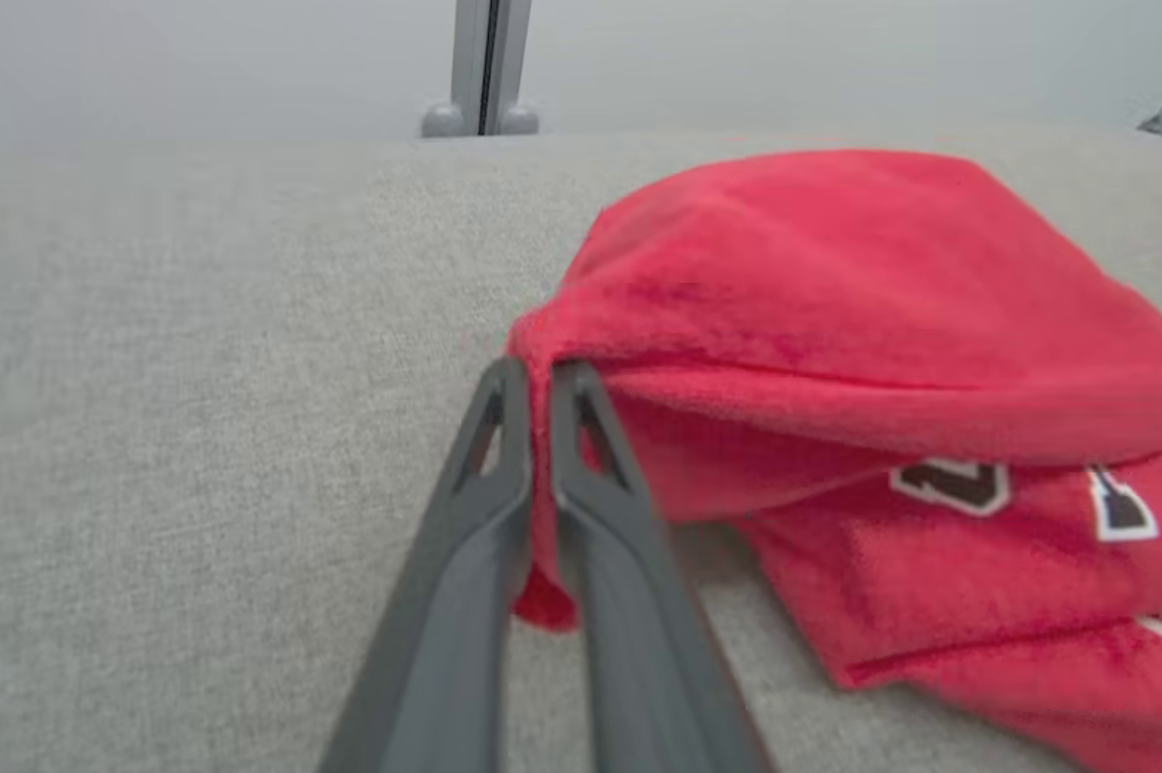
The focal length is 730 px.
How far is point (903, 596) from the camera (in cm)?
14.3
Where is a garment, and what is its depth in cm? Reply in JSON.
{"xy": [1020, 470], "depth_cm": 14.4}
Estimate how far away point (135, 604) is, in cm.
14.7
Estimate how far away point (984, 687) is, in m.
0.142
